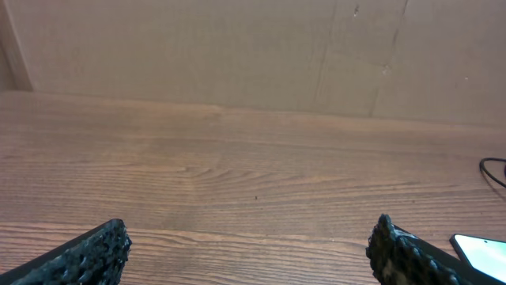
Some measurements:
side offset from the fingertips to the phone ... 10.3 in to the right
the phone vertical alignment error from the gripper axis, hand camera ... 6.7 in down
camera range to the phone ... 11.6 in
